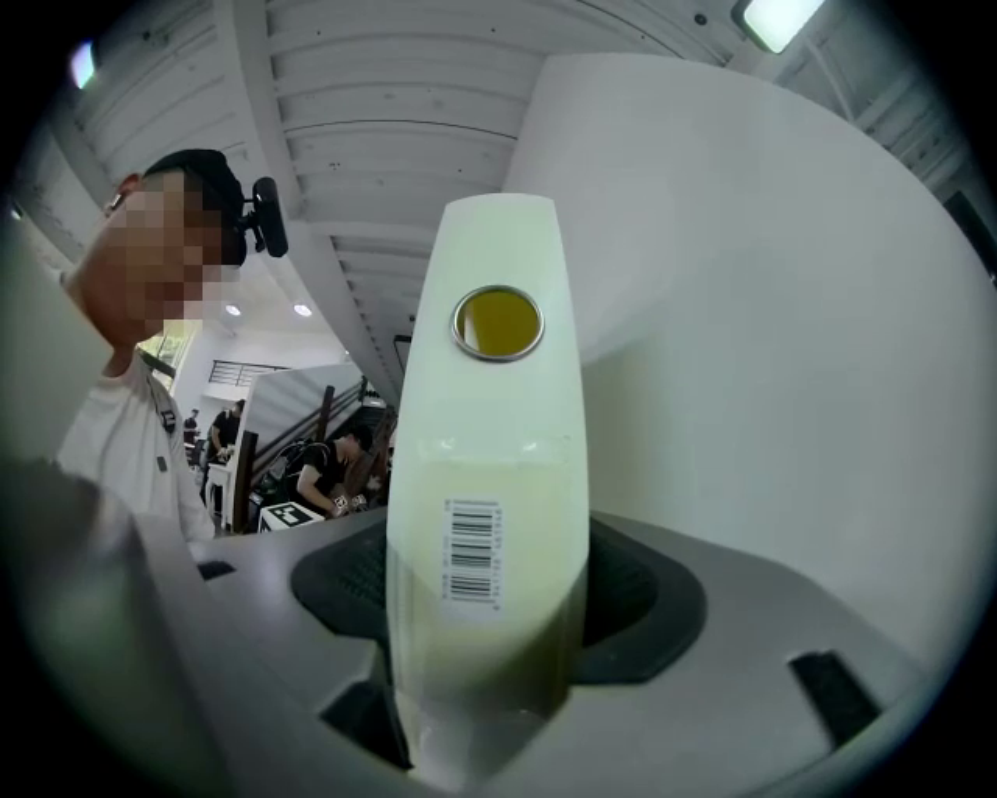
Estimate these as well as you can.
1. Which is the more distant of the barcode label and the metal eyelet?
The metal eyelet.
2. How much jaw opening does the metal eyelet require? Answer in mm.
40 millimeters.
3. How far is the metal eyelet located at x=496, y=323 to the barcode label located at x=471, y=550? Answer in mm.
92 millimeters.
